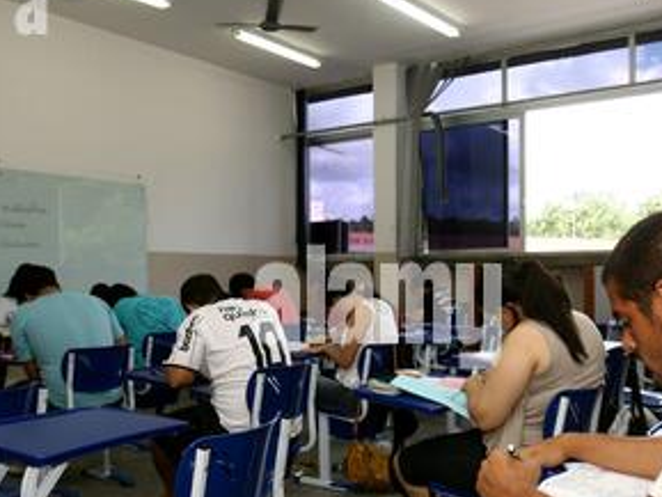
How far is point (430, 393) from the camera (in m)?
2.428
